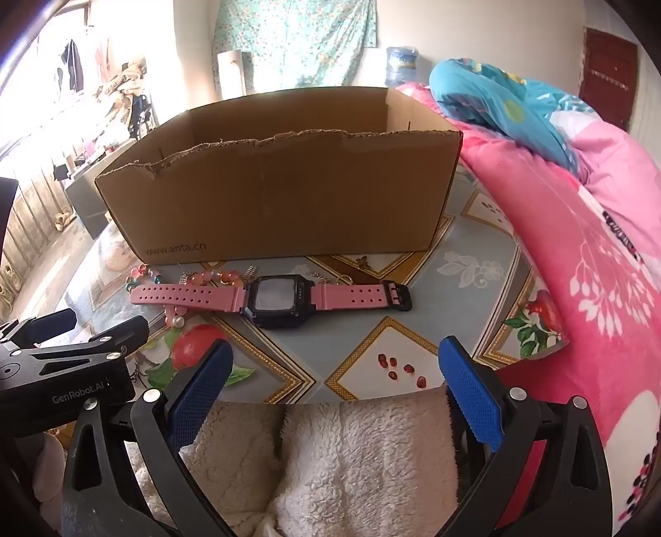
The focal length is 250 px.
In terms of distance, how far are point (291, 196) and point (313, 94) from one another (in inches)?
9.09

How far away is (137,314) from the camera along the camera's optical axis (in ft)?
0.549

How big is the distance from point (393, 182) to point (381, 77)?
216.2 centimetres

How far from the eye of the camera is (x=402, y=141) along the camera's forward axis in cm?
13.5

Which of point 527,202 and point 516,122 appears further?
point 516,122

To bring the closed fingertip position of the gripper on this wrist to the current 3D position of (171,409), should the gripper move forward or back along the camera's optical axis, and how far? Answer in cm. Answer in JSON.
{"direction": "back", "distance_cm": 7.1}

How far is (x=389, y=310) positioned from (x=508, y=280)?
0.348 ft

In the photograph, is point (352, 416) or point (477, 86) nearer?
point (352, 416)

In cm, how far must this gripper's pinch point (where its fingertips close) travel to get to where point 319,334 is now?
3.8

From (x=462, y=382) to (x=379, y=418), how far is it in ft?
0.297

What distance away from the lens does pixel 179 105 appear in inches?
48.63

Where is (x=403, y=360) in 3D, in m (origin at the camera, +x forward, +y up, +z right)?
(0.151, -0.056, 0.041)

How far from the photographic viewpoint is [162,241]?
0.180m

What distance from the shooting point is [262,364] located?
0.151 meters

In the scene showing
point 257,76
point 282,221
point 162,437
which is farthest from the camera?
point 257,76

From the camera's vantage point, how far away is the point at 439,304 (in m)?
0.174

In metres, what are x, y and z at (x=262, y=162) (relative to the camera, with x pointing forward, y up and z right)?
(0.141, 0.067, -0.046)

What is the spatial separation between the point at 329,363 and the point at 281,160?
12.9 centimetres

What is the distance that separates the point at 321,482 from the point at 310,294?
0.134 metres

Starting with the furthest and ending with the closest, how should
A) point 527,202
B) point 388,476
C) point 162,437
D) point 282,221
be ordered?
point 527,202
point 282,221
point 388,476
point 162,437

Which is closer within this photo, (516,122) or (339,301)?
(339,301)

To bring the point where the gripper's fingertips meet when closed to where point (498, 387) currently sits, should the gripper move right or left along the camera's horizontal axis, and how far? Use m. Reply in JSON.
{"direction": "right", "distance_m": 0.053}

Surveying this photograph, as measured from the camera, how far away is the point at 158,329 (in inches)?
6.35

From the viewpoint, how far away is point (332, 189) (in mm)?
160

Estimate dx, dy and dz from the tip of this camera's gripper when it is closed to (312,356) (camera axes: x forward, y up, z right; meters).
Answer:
(0.026, -0.017, -0.017)

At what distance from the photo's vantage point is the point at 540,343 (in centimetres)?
13.4

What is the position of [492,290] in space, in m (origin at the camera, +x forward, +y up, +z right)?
(0.172, -0.014, 0.121)
